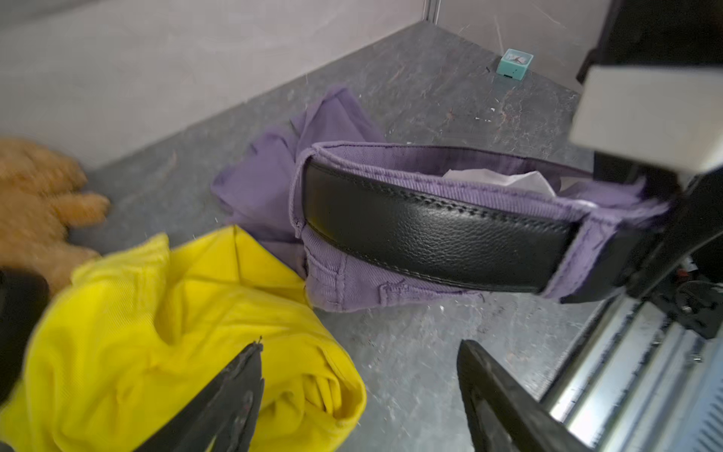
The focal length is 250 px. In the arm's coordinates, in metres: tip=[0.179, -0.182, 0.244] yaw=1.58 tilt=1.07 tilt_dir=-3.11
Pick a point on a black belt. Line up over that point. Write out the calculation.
Black belt: at (430, 234)
Going straight down, the gripper lands at: (371, 387)
Error right in the image: about 0.030 m
Error up in the image: about 0.042 m
Image right, in the arm's axes = (cos(yaw), sin(yaw)) = (cos(1.58), sin(1.58)) = (-0.009, 1.000)
Image up, in the arm's axes = (-sin(yaw), cos(yaw)) = (-1.000, -0.009)
Move = error right * image right + error up * image up = 0.030 * (-0.009, 1.000) + 0.042 * (-1.000, -0.009) = (-0.042, 0.030) m
Goal = tip + move = (0.179, -0.182) + (-0.042, 0.030) = (0.137, -0.152) m
Length of the move = sqrt((-0.042)^2 + 0.030^2) = 0.052 m
Lined up before moving (within 0.02 m)? 0.052 >= 0.02, so no
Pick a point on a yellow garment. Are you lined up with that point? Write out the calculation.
Yellow garment: at (176, 333)
Going straight down, the gripper lands at: (371, 387)
Error right in the image: about -0.203 m
Error up in the image: about 0.044 m
Image right, in the arm's axes = (cos(yaw), sin(yaw)) = (cos(1.58), sin(1.58)) = (-0.009, 1.000)
Image up, in the arm's axes = (-sin(yaw), cos(yaw)) = (-1.000, -0.009)
Move = error right * image right + error up * image up = -0.203 * (-0.009, 1.000) + 0.044 * (-1.000, -0.009) = (-0.042, -0.203) m
Goal = tip + move = (0.179, -0.182) + (-0.042, -0.203) = (0.137, -0.385) m
Length of the move = sqrt((-0.042)^2 + (-0.203)^2) = 0.207 m
Lined up (within 0.02 m)? 0.207 >= 0.02, so no
